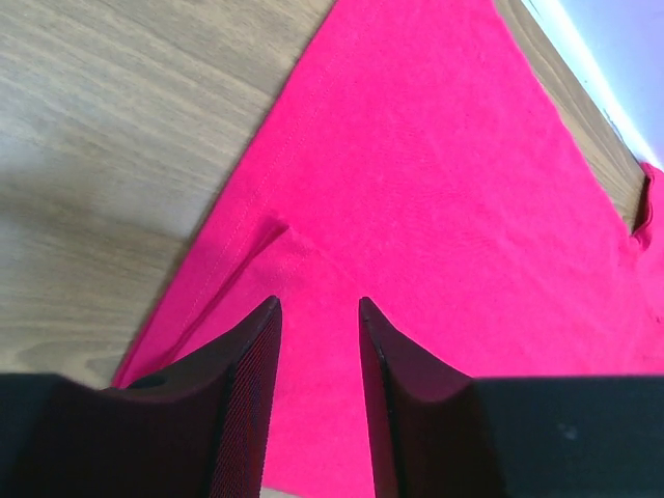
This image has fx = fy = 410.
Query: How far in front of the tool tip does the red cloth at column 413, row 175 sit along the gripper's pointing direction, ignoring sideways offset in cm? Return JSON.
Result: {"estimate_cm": 12}
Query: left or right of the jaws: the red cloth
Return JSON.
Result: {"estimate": "right"}
